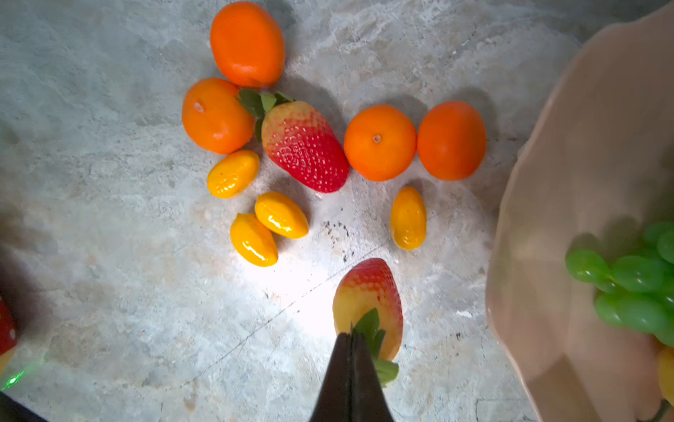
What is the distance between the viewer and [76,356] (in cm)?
22.3

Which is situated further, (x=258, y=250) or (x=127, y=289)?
(x=127, y=289)

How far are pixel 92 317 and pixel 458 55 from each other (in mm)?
337

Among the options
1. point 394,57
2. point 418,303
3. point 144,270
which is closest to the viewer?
point 394,57

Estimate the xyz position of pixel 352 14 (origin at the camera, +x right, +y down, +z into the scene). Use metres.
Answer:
(0.010, -0.118, 0.154)

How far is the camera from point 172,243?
7.69 inches

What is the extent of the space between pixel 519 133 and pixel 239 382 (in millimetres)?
274

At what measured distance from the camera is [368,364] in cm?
7.8

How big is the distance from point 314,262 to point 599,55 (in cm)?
17.7

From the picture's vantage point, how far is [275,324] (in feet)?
0.639

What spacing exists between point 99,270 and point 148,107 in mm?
130

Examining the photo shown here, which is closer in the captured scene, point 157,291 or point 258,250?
point 258,250

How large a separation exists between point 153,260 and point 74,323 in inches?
3.71

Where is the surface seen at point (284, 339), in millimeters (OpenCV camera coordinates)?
(-40, 95, 196)

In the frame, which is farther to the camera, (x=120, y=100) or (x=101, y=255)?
(x=101, y=255)

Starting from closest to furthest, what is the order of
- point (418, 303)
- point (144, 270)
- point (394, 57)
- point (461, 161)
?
point (461, 161), point (394, 57), point (418, 303), point (144, 270)

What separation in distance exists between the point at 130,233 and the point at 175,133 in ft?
0.274

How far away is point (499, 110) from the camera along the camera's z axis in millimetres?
151

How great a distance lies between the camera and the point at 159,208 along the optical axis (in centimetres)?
19.2

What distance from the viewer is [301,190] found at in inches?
6.95

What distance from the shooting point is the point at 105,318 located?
0.214m

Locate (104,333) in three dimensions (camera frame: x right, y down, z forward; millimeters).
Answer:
(-194, 96, 216)

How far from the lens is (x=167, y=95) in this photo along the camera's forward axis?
178 mm
